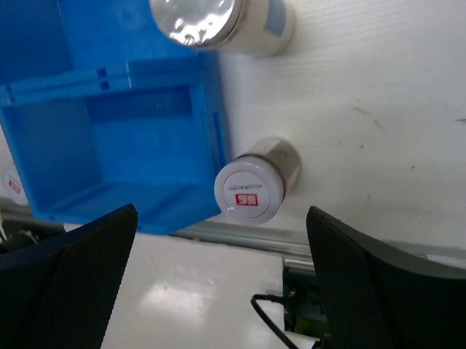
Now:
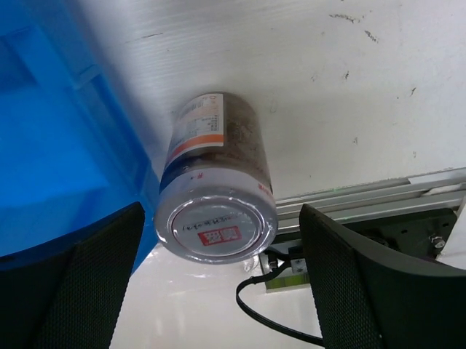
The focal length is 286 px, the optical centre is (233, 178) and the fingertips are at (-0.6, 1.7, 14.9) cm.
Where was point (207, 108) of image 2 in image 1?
[268, 141]
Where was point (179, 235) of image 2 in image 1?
[225, 192]
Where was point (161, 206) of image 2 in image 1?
[224, 170]
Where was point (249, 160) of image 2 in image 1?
[278, 168]
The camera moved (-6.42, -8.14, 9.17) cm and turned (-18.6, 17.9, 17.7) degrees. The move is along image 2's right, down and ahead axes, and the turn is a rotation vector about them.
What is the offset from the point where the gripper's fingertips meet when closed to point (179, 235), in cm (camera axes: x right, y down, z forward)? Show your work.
Same point in image 1: (225, 192)
Lens distortion: small
With the camera's turn undone = (225, 192) rotated by (18.6, -17.9, -17.7) degrees = (120, 113)
Parallax in y = 113 - 235 = -122 px
Pixels from centre = 113 - 178 = -65 px
Depth = (focal length · move down - pixels from centre · move ahead) / parallax = (286 · (-8.14) - (-65) · 9.17) / (-122) = (-2328.04 - (-596.05)) / (-122) = -1731.99 / (-122) = 14.2 cm
Right of the camera = (x - centre x) · depth / focal length = (179 - 233) · 14.2 / 286 = -2.7 cm
Down from the camera = (y - centre y) · depth / focal length = (235 - 178) · 14.2 / 286 = 2.8 cm
From the fingertips = (right, down, depth) - fingertips = (-2.7, 2.8, 14.2) - (-0.6, 1.7, 14.9) = (-2.1, 1.1, -0.7) cm
Between the fingers? maybe
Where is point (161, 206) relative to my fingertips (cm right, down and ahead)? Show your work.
Same point in image 1: (224, 170)
Lens distortion: small
With the camera's turn undone = (224, 170) rotated by (18.6, -17.9, -17.7) degrees = (110, 89)
Parallax in y = 89 - 206 = -117 px
Pixels from centre = 89 - 178 = -89 px
Depth = (focal length · move down - pixels from centre · move ahead) / parallax = (286 · (-8.14) - (-89) · 9.17) / (-117) = (-2328.04 - (-816.13)) / (-117) = -1511.91 / (-117) = 12.9 cm
Right of the camera = (x - centre x) · depth / focal length = (161 - 233) · 12.9 / 286 = -3.2 cm
Down from the camera = (y - centre y) · depth / focal length = (206 - 178) · 12.9 / 286 = 1.3 cm
From the fingertips = (right, down, depth) - fingertips = (-3.2, 1.3, 12.9) - (-0.6, 1.7, 14.9) = (-2.6, -0.4, -2.0) cm
Between the fingers? no
